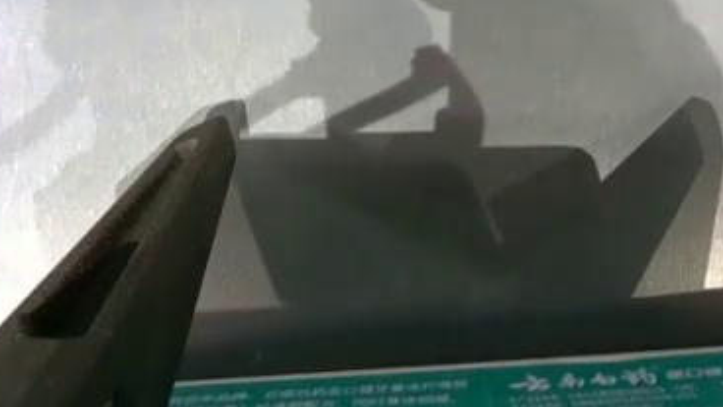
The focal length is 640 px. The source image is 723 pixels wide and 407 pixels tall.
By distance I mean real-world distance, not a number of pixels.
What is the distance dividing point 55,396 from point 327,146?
0.275 ft

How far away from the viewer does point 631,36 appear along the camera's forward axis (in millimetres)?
137

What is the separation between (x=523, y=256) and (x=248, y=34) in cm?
8.0

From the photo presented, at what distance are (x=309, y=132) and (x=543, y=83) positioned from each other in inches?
2.12

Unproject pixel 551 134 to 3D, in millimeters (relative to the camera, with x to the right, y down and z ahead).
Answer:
(43, -15, 144)

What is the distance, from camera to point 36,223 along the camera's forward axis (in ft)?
0.523

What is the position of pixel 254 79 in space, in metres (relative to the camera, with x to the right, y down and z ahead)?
(-0.023, -0.027, 0.147)

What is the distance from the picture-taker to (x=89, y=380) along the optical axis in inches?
3.18

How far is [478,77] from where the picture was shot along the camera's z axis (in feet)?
0.467

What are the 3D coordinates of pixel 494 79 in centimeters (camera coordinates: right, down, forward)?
(3.0, -2.7, 14.2)

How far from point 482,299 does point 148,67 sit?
0.092m

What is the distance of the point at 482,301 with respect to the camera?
6.04 inches

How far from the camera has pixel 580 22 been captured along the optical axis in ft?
0.450

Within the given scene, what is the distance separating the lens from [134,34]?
0.147 m

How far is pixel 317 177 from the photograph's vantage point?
5.98 inches

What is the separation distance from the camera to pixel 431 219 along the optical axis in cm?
15.2

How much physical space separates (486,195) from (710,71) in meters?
0.058

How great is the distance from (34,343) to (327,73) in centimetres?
8.3
